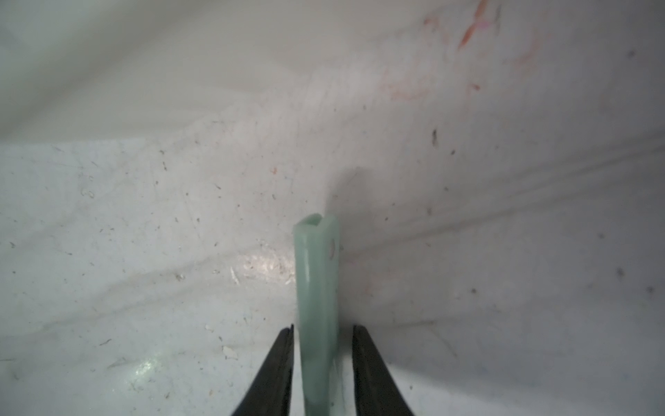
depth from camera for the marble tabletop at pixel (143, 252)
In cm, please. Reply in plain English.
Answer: 11.5 cm from the camera.
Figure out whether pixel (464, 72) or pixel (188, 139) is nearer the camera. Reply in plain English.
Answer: That would be pixel (464, 72).
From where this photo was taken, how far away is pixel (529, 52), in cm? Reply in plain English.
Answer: The camera is 6.4 cm from pixel (529, 52).
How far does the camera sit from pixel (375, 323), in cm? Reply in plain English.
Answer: About 9.3 cm from the camera.
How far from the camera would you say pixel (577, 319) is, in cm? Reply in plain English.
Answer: That's 7.5 cm.
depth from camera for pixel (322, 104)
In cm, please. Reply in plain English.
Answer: 8.0 cm, roughly.
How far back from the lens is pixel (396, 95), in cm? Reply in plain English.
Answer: About 7.4 cm.
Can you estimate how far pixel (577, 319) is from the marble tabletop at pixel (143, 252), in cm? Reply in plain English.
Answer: roughly 17.7 cm
